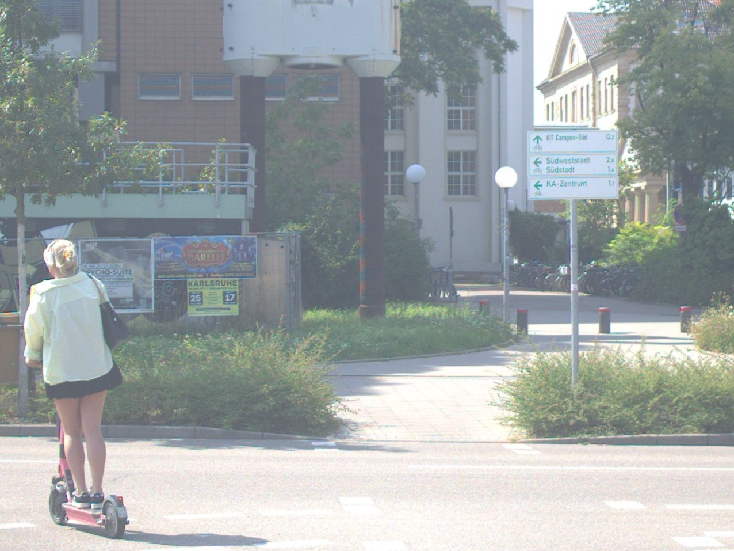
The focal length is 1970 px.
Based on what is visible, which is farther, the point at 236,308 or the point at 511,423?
the point at 236,308

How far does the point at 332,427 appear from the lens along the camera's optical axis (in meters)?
22.3

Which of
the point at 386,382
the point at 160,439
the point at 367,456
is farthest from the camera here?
the point at 386,382

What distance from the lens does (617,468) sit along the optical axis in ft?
59.3

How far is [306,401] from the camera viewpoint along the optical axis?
72.2 feet

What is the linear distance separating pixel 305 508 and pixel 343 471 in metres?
3.30

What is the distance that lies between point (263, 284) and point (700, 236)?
26.9m

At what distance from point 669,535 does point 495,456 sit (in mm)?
6619

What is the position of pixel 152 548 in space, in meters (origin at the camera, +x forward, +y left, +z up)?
(12.16, 1.32, -1.67)

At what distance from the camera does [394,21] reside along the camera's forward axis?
1548 inches

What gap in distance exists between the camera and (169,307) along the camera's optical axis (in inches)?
1273

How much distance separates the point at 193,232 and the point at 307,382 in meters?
11.4

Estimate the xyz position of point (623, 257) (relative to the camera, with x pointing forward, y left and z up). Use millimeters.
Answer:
(76483, -9976, 713)

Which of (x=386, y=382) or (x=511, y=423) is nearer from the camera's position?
(x=511, y=423)

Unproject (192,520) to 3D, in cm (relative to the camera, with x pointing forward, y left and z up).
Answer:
(1360, 120, -168)

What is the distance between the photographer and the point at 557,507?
48.3 ft

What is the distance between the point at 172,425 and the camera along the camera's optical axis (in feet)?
71.7

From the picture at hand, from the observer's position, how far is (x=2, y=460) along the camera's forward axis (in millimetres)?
18928

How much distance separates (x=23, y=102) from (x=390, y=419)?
5.60 m

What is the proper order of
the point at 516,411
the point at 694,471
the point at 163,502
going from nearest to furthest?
the point at 163,502 < the point at 694,471 < the point at 516,411

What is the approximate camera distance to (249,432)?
71.1ft

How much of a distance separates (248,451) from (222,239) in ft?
42.2

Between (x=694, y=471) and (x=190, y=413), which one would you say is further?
(x=190, y=413)
